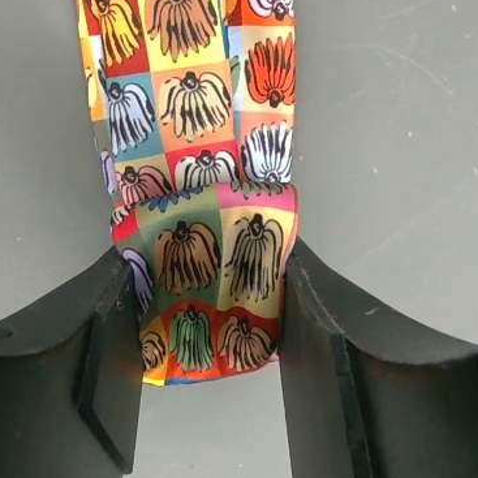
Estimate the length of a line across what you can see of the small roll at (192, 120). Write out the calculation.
Actual size ≈ 5.4 cm
Edge pixels: (94, 122), (293, 118)
Size in pixels = sqrt((293 - 94)^2 + (122 - 118)^2) = 199 px
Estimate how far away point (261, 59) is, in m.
0.13
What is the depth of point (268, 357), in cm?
12.0
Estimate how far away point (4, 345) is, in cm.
6.6
